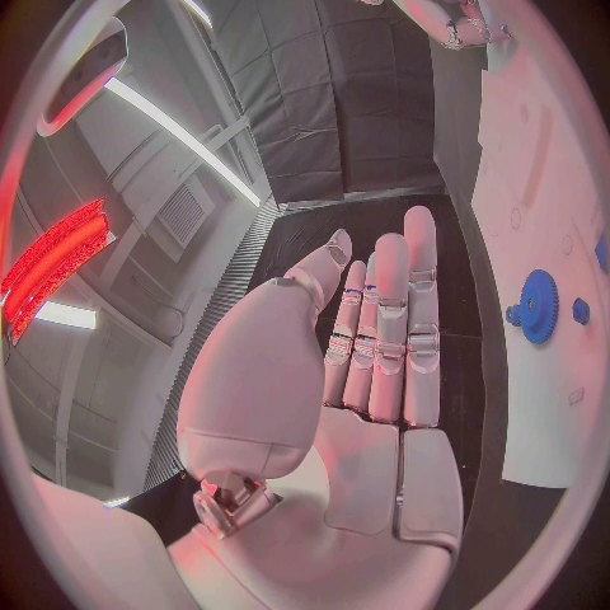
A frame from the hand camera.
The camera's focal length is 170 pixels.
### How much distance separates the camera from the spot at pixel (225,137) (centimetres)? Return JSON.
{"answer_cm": 183.7}

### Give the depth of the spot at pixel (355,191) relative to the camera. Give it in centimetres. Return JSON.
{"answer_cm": 117.1}

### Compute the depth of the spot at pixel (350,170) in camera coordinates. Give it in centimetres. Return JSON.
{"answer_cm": 107.5}

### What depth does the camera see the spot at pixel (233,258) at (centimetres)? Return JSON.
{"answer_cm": 147.9}

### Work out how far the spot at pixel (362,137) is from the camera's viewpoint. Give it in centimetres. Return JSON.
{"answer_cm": 88.2}

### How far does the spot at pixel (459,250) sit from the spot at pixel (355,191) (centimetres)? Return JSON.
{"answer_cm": 80.1}

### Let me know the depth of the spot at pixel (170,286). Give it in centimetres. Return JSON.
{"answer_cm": 139.0}

